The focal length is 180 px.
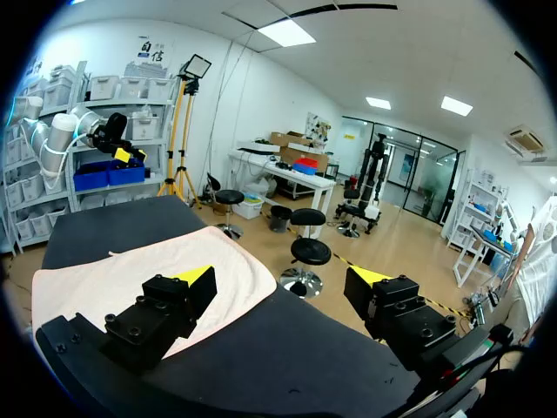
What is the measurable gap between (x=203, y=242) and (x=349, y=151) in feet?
15.494

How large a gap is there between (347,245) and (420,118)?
2.943 meters

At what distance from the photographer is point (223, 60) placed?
1.716 metres

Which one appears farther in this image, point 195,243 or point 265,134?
point 265,134

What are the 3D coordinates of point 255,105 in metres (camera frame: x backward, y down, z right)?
(-2.421, -1.511, -0.410)

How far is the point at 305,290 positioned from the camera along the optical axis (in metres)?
1.325

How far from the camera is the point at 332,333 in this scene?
12.67 inches

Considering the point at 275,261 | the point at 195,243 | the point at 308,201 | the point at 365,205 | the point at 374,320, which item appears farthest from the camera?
the point at 308,201

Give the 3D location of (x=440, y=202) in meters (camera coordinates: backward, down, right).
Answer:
(-3.072, -0.108, 3.654)

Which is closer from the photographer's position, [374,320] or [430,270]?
[374,320]

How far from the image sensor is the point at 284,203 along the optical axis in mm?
2909

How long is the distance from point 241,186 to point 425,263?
9.509 ft

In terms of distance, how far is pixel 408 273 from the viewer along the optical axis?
167.6cm

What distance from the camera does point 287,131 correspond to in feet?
10.160

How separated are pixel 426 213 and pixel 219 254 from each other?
15.169ft

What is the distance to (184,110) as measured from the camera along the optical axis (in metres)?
1.683

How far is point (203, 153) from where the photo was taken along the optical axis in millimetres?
2134
